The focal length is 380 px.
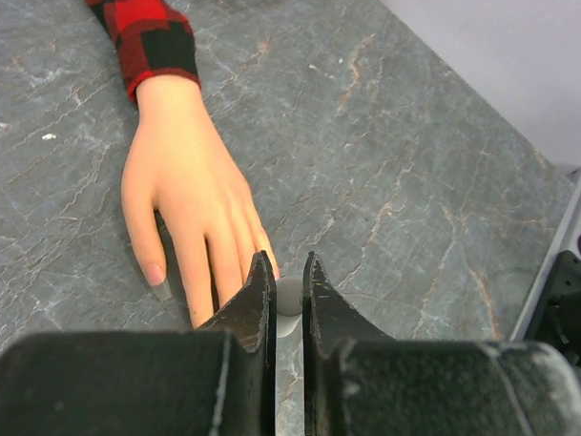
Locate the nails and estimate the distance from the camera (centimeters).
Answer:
(155, 274), 22.7 centimeters

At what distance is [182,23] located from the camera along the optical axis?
28.5cm

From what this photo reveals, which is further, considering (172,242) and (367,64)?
(367,64)

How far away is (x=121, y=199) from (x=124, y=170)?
1.9cm

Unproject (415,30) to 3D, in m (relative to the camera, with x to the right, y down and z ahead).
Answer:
(0.199, -0.300, 0.588)

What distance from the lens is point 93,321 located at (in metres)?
0.215

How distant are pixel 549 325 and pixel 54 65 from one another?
1.547 feet

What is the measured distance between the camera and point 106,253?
0.773 feet

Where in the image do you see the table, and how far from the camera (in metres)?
[416,178], 0.381 metres

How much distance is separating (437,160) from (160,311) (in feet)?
1.065

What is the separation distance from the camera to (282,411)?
0.228m

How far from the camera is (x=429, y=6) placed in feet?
1.831

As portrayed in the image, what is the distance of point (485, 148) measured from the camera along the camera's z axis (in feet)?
1.505

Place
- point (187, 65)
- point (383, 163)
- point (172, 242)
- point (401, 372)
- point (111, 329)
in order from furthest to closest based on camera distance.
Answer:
point (383, 163)
point (187, 65)
point (172, 242)
point (111, 329)
point (401, 372)

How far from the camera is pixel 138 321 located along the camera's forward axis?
8.80 inches

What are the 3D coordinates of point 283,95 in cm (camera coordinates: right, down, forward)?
(-0.7, -12.0, 36.7)

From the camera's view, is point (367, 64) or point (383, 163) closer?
point (383, 163)

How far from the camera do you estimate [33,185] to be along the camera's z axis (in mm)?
240

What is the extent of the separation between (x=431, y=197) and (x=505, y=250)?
9.5 cm
